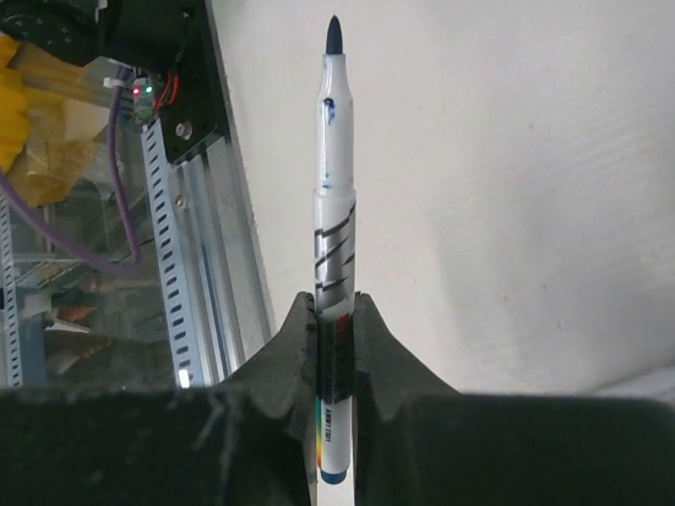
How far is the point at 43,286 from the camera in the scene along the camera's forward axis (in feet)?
1.865

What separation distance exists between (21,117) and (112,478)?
70.4cm

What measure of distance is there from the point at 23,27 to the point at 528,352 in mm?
337

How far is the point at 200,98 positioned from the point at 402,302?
0.737 feet

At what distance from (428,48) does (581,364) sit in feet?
0.554

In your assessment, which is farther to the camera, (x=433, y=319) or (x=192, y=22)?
(x=192, y=22)

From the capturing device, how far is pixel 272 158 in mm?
315

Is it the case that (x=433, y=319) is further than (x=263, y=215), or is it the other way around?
(x=263, y=215)

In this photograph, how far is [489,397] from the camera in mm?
35

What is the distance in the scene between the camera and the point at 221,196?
1.149 ft

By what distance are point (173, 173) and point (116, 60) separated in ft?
0.300

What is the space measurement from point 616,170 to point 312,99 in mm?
176

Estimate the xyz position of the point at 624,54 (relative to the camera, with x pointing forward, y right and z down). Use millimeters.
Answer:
(189, 116, -80)

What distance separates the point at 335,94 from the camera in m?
0.098

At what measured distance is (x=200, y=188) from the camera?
0.367 metres

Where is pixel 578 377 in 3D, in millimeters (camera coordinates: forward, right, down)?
(196, 100, 52)

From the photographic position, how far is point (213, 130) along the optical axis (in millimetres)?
346

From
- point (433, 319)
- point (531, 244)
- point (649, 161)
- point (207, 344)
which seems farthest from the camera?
point (207, 344)

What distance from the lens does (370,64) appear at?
0.267 meters

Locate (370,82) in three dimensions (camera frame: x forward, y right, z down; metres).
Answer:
(0.267, 0.019, -0.096)

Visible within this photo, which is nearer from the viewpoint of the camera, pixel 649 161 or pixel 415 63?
pixel 649 161

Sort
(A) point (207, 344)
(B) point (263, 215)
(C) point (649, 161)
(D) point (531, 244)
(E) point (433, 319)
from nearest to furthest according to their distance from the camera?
(C) point (649, 161), (D) point (531, 244), (E) point (433, 319), (B) point (263, 215), (A) point (207, 344)

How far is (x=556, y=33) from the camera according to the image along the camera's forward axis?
0.205m
